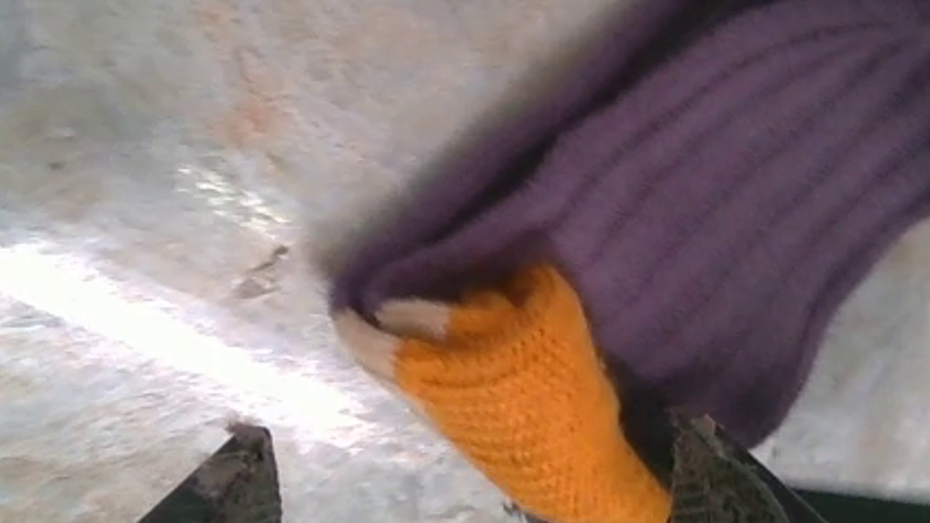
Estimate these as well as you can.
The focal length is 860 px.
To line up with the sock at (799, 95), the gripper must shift right.
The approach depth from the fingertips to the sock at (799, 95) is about 7.2 centimetres.
